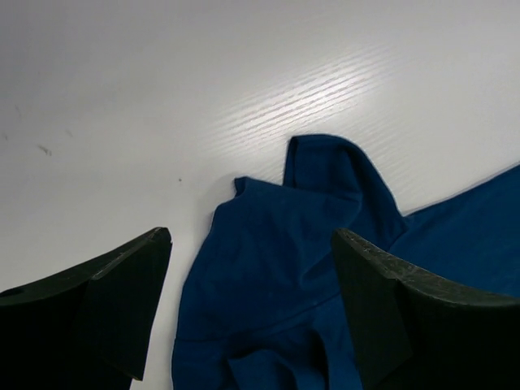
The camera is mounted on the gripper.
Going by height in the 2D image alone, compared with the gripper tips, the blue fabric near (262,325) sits lower.
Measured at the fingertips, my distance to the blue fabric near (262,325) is 11.6 centimetres.
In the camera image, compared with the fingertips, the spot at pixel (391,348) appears lower.
